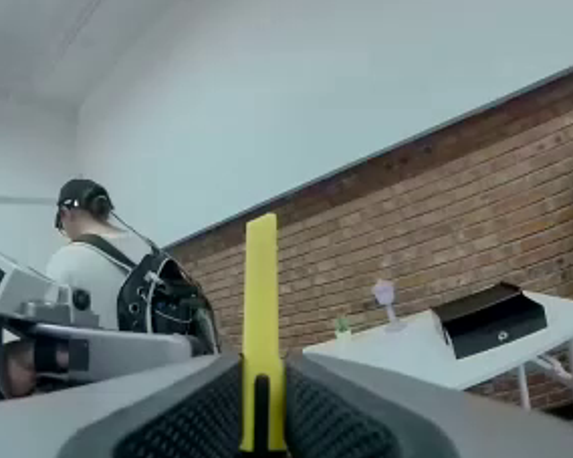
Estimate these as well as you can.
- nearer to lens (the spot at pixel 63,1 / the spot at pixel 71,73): the spot at pixel 63,1
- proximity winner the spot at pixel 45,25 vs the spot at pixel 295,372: the spot at pixel 295,372
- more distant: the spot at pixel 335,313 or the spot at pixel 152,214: the spot at pixel 152,214
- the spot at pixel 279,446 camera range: 10 cm
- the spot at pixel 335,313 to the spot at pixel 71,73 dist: 273 cm
